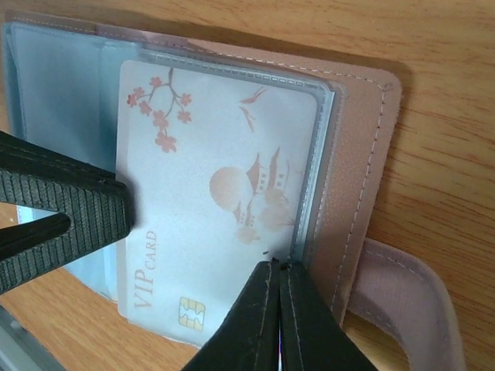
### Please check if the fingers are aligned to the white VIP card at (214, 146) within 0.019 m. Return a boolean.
false

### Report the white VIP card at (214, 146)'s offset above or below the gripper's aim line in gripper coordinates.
0.035 m up

